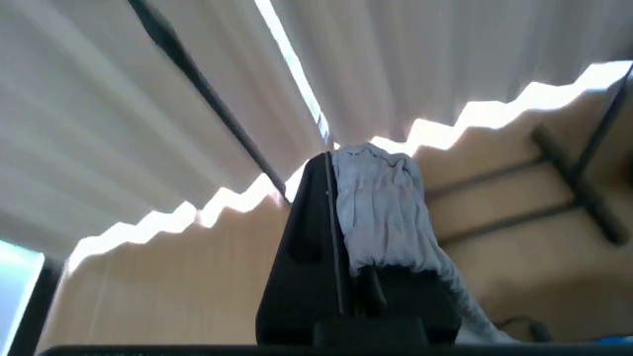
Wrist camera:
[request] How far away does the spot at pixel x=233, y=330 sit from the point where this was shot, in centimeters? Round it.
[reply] Somewhere near 104 centimeters.
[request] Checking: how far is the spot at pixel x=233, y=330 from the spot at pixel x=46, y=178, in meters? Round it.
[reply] It comes to 0.80 meters.
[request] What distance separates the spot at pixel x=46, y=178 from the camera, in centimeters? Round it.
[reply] 107 centimeters from the camera.
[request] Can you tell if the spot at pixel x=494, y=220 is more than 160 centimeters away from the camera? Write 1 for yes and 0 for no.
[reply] 0
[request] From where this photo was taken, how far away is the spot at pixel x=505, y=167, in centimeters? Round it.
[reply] About 99 centimeters from the camera.
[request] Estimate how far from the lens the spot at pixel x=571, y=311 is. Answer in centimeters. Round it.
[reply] That's 76 centimeters.
